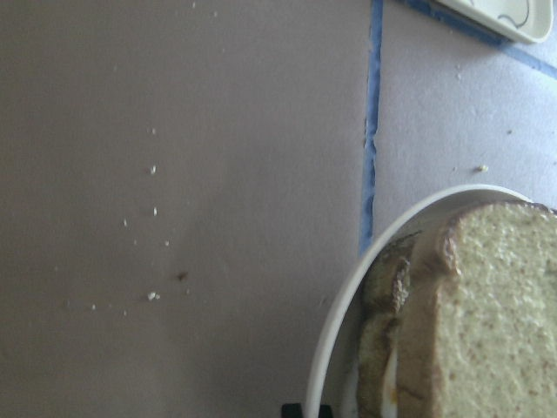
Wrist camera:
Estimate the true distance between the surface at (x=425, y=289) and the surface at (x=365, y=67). Straight line: 0.168 meters.
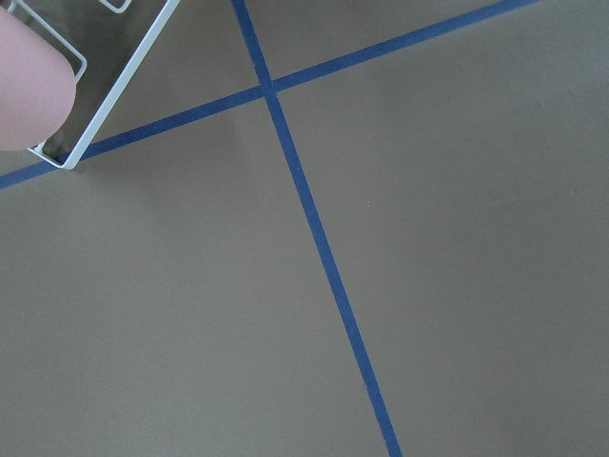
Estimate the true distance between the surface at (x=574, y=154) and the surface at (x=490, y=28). Straight line: 0.123 meters.
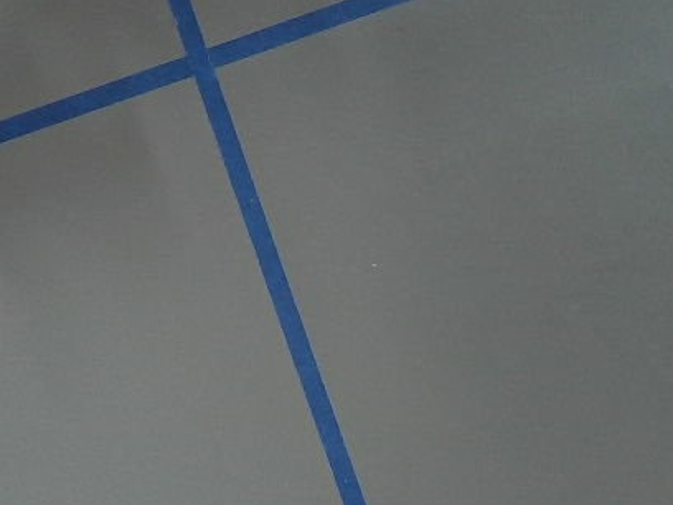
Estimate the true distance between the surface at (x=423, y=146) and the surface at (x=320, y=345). Straight line: 0.104 meters.
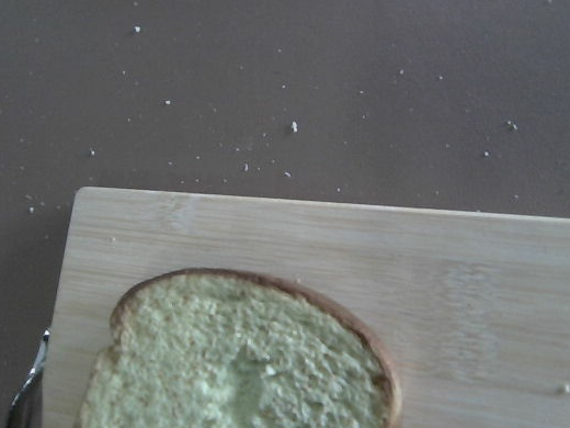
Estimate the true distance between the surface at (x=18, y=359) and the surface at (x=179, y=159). Straight line: 0.119 meters.
